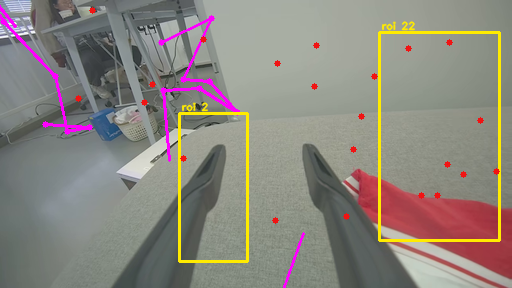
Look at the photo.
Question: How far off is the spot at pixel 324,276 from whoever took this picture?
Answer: 174 millimeters

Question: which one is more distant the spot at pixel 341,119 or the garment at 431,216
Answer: the spot at pixel 341,119

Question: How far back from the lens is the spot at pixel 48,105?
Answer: 2172 millimeters

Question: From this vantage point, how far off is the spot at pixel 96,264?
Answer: 232 millimeters

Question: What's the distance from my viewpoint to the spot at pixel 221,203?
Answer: 268 millimeters

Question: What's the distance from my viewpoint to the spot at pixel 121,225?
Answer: 277 millimeters

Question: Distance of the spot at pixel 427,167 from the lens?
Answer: 243 millimeters

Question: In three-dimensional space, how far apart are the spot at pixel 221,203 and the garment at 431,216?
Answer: 228 millimeters

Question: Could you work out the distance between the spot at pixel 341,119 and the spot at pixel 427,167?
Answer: 173 millimeters

